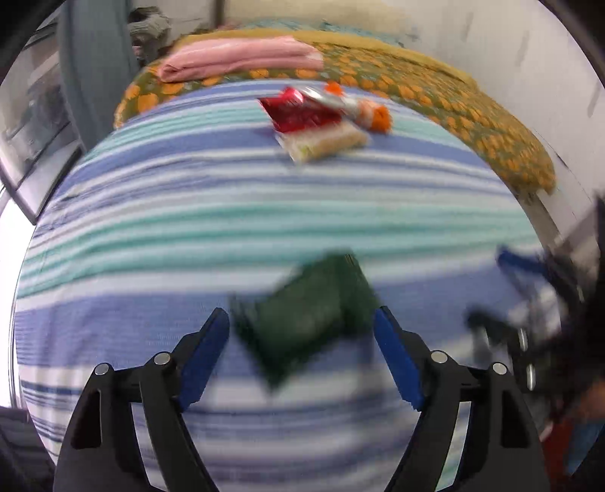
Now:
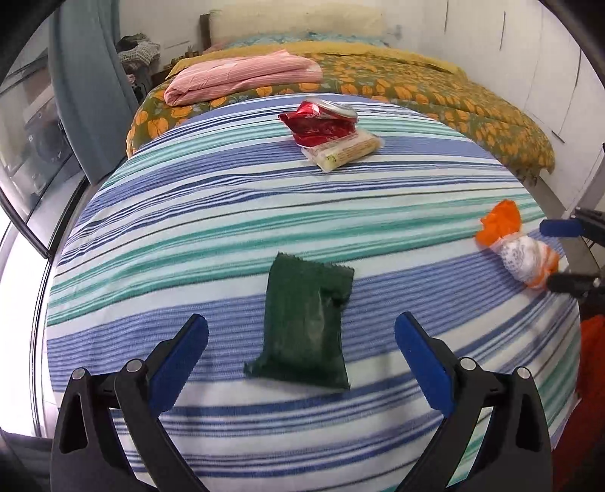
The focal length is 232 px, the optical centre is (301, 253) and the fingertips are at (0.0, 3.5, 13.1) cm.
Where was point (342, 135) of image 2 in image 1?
[325, 126]
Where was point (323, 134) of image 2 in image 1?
[305, 123]
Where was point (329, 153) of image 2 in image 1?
[305, 145]
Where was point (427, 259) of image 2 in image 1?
[399, 272]
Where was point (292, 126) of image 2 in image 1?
[271, 112]
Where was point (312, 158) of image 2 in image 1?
[286, 148]
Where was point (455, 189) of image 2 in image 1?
[443, 198]
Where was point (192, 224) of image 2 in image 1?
[150, 208]
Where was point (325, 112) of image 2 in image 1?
[309, 100]
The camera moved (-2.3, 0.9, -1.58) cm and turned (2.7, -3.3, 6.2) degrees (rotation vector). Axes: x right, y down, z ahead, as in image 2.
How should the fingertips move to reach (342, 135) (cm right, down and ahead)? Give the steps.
Match in image 1: (325, 126)
Lens distortion: too large to triangulate
Depth by eye ≈ 23.7 cm
Right of the camera ≈ 4.6 cm
Down from the camera ≈ -13.5 cm
Offset = (right, down, depth) - fingertips = (4.6, -13.5, 23.7) - (0.0, 3.5, 13.1) = (4.6, -17.0, 10.6) cm
Between the fingers? no
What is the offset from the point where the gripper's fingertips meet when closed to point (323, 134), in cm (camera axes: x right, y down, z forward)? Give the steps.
Match in image 1: (305, 123)
Lens distortion: too large to triangulate
Depth by eye ≈ 23.7 cm
Right of the camera ≈ 2.5 cm
Down from the camera ≈ -13.6 cm
Offset = (right, down, depth) - fingertips = (2.5, -13.6, 23.7) - (0.0, 3.5, 13.1) = (2.5, -17.1, 10.6) cm
Between the fingers? no
